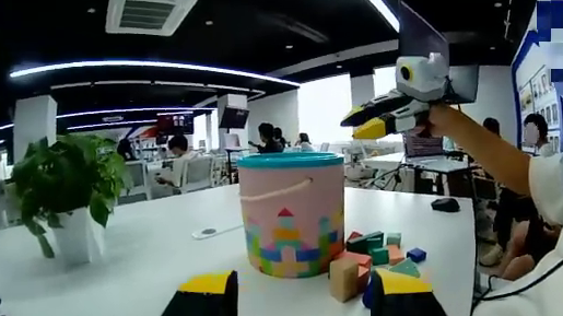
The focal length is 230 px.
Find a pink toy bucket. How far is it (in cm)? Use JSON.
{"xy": [291, 191], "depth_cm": 34.4}
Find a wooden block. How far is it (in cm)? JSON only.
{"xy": [342, 268], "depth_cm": 28.7}
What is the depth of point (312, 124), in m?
5.746
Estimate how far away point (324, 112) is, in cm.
551.4
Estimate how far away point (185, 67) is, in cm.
345.3
